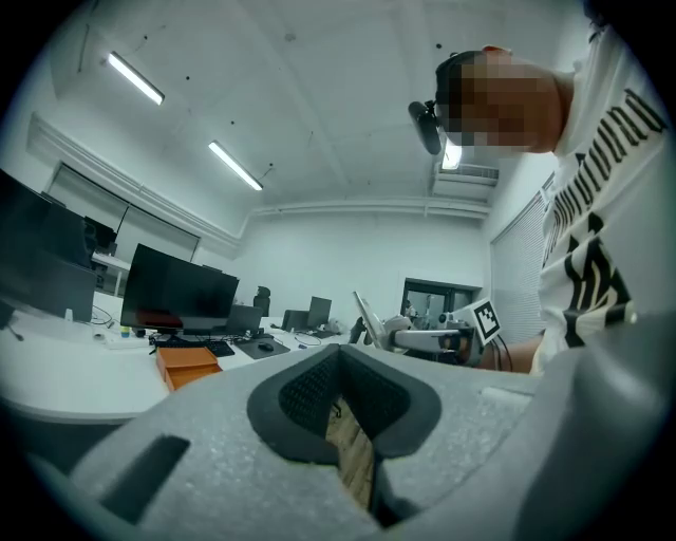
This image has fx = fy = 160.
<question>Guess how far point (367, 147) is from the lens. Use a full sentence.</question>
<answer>From where the picture was taken, point (367, 147) is about 209.6 cm away.</answer>
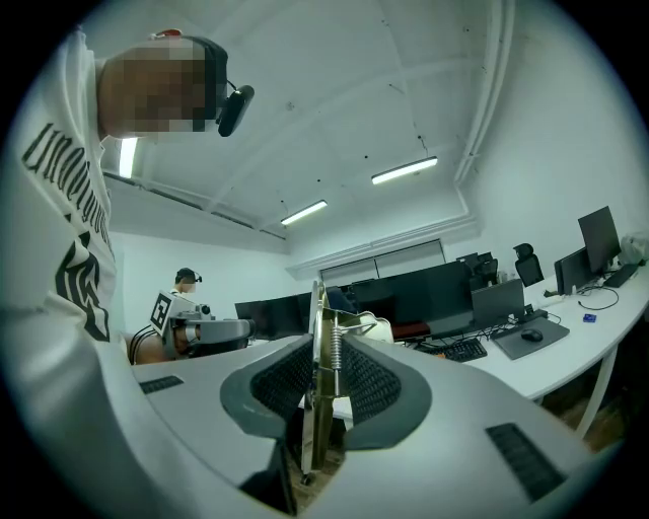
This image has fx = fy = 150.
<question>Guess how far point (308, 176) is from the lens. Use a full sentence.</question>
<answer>From where the picture was taken, point (308, 176) is about 297.6 cm away.</answer>
